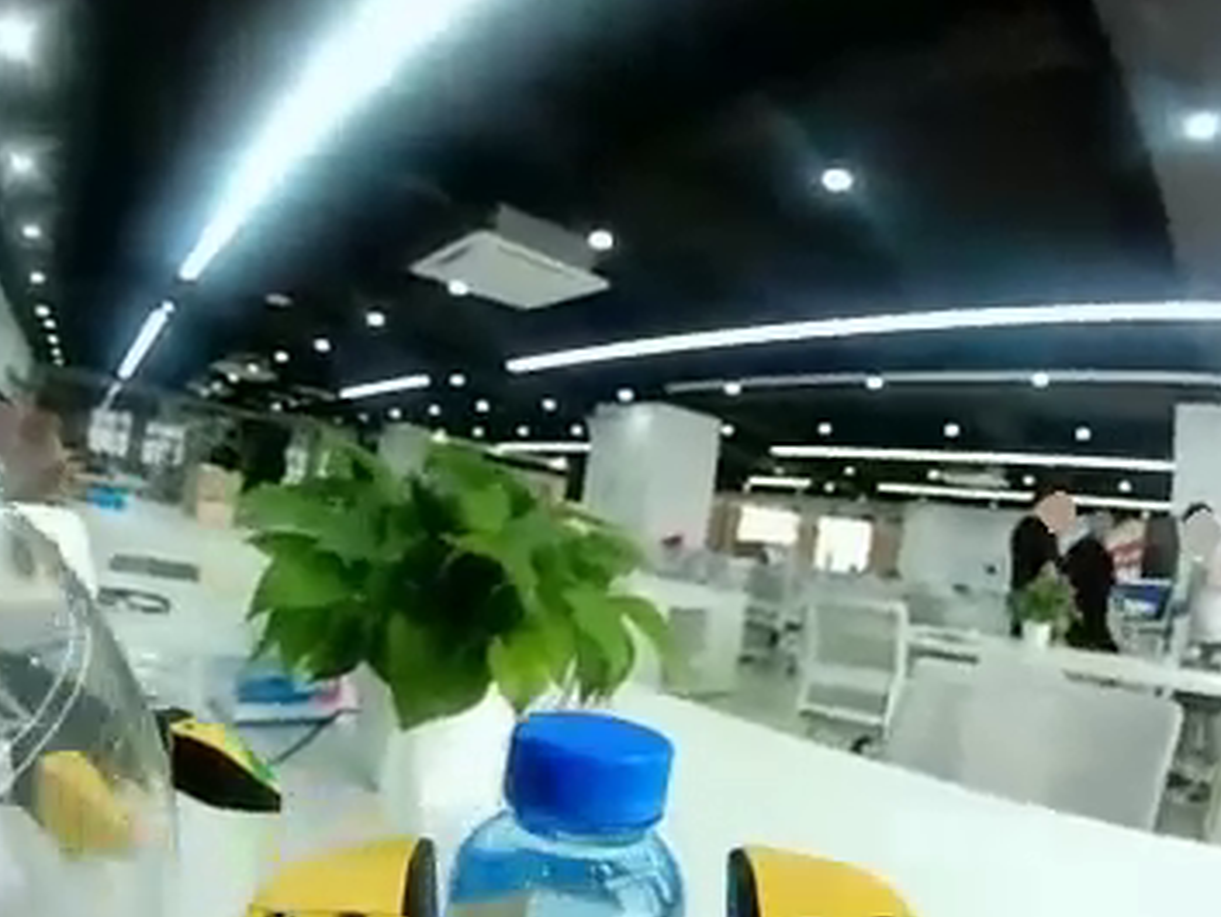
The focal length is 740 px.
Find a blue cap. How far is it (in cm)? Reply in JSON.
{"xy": [582, 769], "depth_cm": 15.7}
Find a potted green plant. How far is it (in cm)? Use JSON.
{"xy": [468, 596], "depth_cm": 54.2}
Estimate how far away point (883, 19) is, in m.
1.972
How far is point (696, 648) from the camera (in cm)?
451.2
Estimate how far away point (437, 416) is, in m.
5.658
